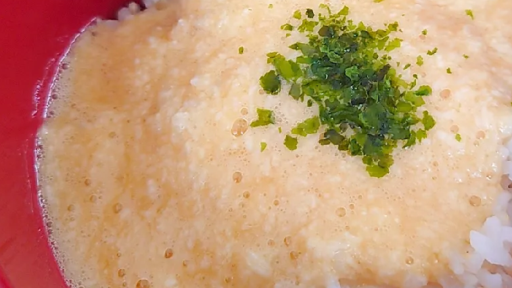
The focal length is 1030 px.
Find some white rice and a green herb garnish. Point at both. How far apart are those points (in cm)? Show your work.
White rice: at (475, 276), depth ≈ 17.9 cm
Green herb garnish: at (350, 88), depth ≈ 19.2 cm
Gap in the image plane ≈ 3.9 cm
Depth gap = 19.2 − 17.9 = 1.3 cm
Straight-line distance = √(gap in the image plane² + depth gap²) = √(3.9² + 1.3²) = 4.1 cm
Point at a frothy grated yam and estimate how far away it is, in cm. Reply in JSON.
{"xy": [342, 160], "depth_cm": 18.8}
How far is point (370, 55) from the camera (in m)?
0.197
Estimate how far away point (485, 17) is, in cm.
20.9
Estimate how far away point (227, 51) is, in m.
0.203
